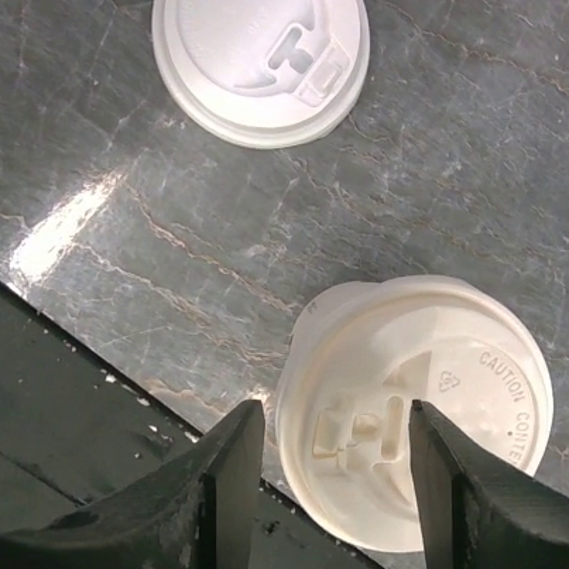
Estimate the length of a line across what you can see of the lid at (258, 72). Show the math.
Actual size ≈ 8.5 cm
Edges: (161, 72), (366, 72)
Size in the image = 366 - 161 = 205 px
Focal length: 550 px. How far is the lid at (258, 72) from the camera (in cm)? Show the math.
Distance = focal length · actual size / size in the image = 550 · 8.5 / 205 = 22.8 cm
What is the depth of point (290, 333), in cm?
27.1
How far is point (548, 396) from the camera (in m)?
0.18
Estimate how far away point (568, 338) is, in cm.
30.0
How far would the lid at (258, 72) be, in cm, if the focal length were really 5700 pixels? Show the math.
Distance = focal length · actual size / size in the image = 5700 · 8.5 / 205 = 236.3 cm
